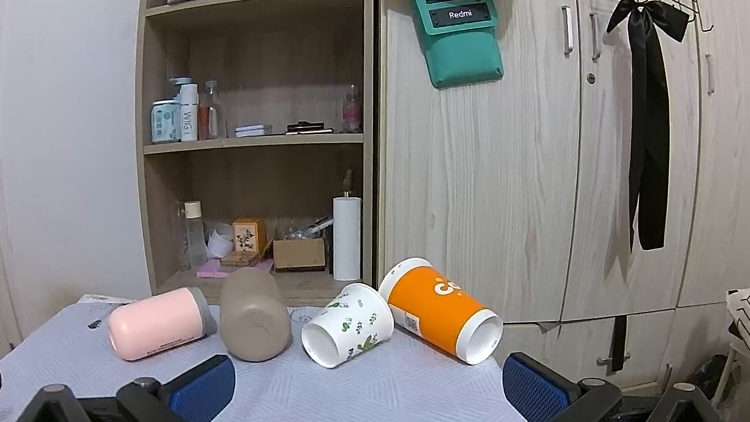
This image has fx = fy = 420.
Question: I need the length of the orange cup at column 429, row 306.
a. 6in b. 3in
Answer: a

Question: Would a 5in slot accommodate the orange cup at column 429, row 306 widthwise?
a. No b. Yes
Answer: b

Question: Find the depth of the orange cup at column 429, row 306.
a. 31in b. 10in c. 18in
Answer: c

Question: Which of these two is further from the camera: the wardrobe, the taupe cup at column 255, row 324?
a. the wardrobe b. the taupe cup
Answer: a

